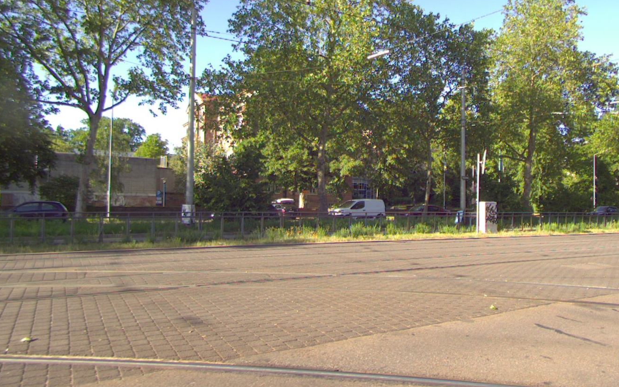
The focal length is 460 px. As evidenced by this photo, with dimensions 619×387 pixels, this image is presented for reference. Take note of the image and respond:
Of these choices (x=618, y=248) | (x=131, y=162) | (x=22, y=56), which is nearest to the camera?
(x=618, y=248)

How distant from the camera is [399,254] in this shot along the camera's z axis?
11421 millimetres

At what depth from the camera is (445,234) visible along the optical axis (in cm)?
1751

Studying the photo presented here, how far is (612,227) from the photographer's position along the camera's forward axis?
23.0 m

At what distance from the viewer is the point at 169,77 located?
2876 cm

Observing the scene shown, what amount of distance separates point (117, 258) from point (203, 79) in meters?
19.1

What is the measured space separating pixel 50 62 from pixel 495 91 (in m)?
34.2

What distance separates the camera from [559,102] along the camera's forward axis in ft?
114

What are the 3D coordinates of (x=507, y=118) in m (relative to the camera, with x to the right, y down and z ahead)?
(16.66, -6.11, 38.20)

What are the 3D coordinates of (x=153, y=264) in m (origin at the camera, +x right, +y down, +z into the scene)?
(-3.05, 1.33, 9.17)

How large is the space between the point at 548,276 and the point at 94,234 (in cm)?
1167

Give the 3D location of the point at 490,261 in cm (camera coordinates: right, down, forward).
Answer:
(401, 146, 1015)

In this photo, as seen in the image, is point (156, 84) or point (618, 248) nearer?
point (618, 248)

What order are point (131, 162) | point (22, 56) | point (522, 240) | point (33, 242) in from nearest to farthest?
point (33, 242) < point (522, 240) < point (22, 56) < point (131, 162)

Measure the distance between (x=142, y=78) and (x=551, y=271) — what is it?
25.8 metres

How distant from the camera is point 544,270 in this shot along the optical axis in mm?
8960

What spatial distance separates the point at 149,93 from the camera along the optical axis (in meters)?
30.1

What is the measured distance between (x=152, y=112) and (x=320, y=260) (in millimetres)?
22901

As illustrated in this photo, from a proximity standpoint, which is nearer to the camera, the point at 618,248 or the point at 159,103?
the point at 618,248

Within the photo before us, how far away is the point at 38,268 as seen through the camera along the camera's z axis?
8.32 metres

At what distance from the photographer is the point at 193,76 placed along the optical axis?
89.1ft

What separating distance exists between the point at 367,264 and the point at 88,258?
5.91 m

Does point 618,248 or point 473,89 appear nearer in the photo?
point 618,248
